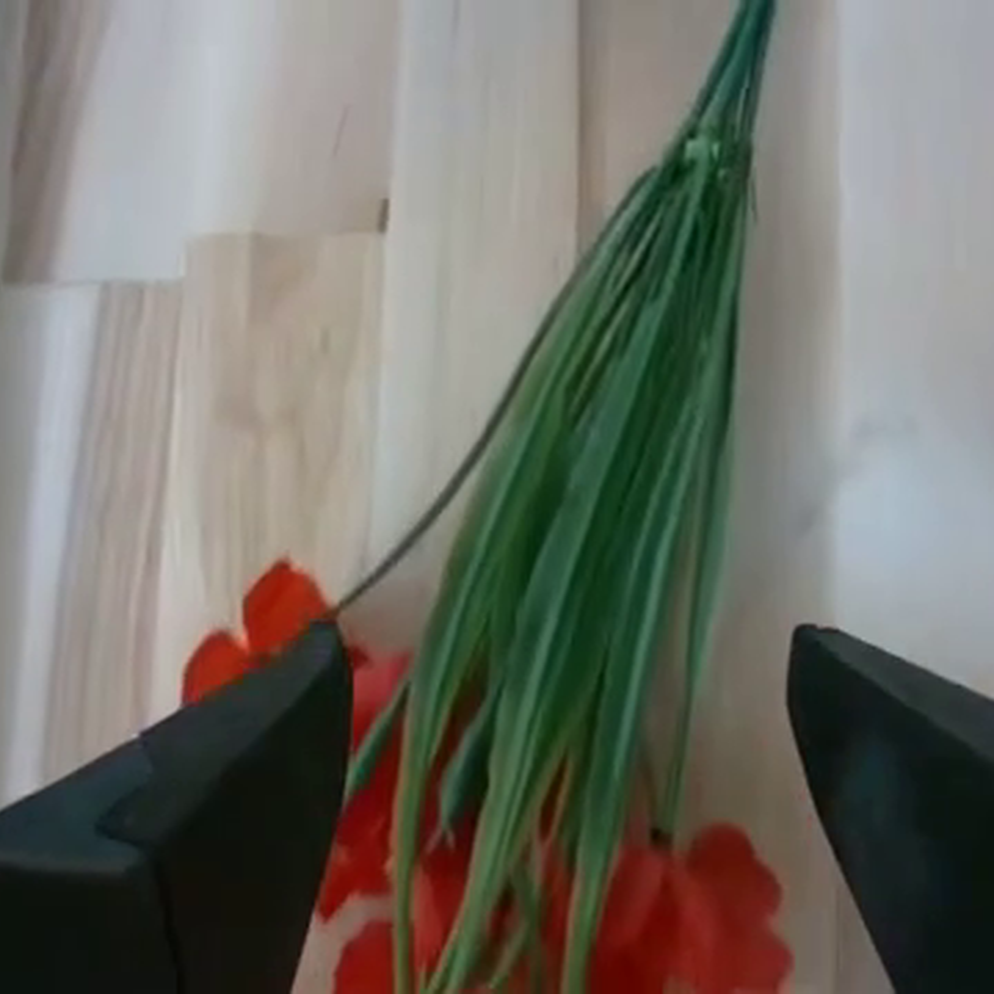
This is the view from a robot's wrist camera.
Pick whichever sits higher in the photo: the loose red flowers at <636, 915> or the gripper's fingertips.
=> the gripper's fingertips
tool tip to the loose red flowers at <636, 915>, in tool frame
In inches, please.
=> right 0.5 in, down 1.9 in, forward 0.4 in
